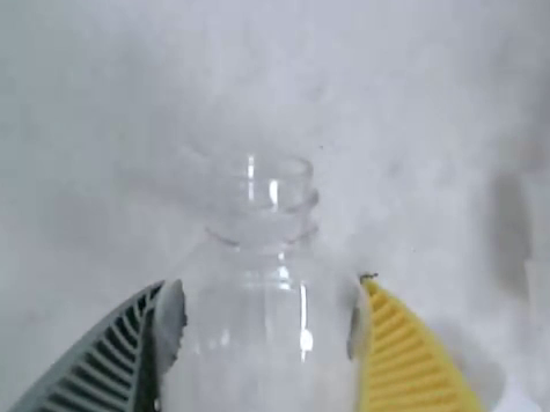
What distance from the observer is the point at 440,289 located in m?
0.164

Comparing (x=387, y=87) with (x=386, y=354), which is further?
(x=387, y=87)

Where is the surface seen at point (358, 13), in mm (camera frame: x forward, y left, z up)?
(164, -25, 59)

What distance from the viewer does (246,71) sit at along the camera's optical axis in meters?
0.162

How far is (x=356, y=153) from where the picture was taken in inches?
6.41

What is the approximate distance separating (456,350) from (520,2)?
10.7cm

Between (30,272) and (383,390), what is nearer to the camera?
(383,390)

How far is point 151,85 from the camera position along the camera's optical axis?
162mm

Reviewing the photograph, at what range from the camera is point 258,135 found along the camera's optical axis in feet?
0.531

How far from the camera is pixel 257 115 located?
0.162 m

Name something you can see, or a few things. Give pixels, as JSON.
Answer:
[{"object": "clear bottle", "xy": [251, 376]}]

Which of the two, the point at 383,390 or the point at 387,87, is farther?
the point at 387,87

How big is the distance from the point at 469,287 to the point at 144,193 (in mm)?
104

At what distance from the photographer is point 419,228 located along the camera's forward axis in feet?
0.536

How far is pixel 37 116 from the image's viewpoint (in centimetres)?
16.1

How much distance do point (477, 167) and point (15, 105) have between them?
0.473ft

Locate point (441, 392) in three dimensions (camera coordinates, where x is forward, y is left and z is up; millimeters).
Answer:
(93, -29, -33)
